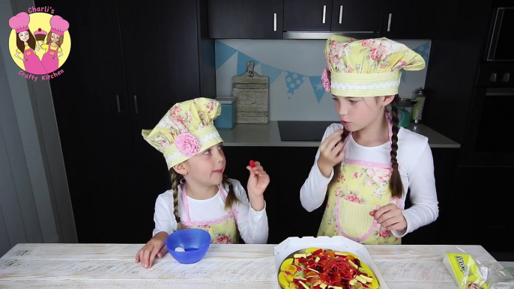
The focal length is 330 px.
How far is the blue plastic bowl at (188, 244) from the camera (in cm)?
87.5
